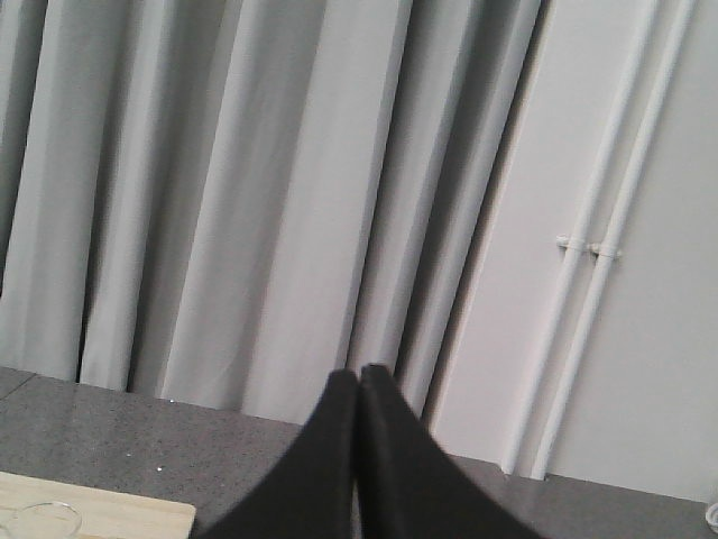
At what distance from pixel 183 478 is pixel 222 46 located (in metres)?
0.53

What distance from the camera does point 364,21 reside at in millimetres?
721

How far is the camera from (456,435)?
2.689 feet

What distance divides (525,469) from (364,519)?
31.86 inches

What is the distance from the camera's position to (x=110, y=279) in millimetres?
748

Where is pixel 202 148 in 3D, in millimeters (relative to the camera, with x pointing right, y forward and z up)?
(-217, 745, 147)

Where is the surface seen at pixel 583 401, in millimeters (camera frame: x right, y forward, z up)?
(328, 822, -213)

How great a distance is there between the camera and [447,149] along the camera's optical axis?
30.42 inches

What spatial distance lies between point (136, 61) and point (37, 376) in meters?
0.44

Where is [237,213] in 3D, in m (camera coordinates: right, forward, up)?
(-0.170, 0.744, 0.059)

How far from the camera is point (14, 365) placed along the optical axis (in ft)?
2.49

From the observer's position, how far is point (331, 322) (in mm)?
774

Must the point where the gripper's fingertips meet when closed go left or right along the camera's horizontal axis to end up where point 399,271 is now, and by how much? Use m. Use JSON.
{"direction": "right", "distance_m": 0.051}

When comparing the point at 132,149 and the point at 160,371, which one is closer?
the point at 132,149

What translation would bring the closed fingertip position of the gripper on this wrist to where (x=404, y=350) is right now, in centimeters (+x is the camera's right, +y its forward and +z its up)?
(6.1, 70.0, -10.7)

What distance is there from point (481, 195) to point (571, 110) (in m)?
0.16

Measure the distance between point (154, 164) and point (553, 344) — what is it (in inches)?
23.79

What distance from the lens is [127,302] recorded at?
0.75 metres

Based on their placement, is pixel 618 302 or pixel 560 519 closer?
pixel 560 519

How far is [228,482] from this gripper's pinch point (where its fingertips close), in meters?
0.57

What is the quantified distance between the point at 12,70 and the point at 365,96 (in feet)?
1.43

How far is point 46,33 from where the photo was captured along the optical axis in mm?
674

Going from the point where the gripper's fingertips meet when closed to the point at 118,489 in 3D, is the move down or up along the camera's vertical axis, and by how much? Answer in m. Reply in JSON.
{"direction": "down", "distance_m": 0.206}

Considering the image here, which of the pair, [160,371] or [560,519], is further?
[160,371]

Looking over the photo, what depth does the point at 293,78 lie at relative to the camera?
0.75 meters
